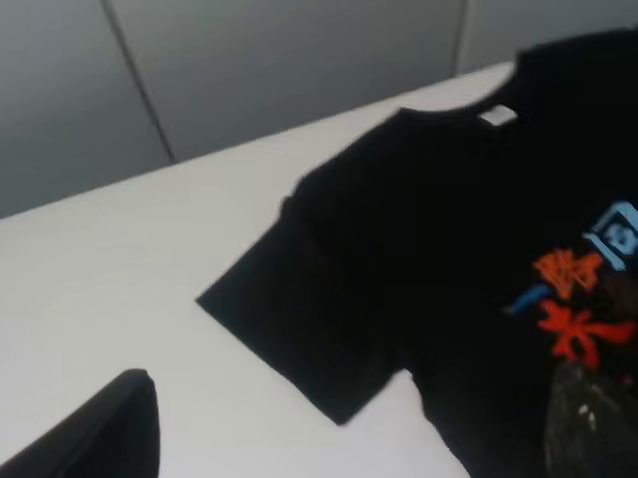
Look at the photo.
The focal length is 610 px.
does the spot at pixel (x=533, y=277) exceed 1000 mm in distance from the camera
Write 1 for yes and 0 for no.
0
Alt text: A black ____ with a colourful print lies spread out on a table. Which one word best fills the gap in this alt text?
T-shirt
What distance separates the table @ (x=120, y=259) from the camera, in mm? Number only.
577
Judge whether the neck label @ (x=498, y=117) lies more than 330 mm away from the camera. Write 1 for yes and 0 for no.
1
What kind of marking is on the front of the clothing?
Red, orange and blue splashes
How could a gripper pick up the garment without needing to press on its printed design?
Pinch the sleeve's edge
